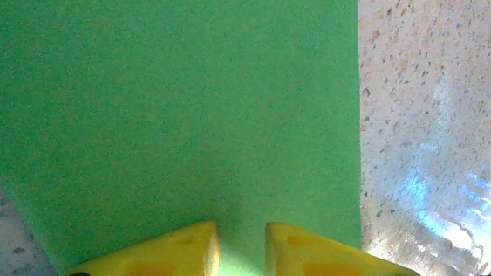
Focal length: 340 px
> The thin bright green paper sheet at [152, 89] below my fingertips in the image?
No
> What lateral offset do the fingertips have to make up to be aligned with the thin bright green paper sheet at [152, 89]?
Left by 1.8 cm
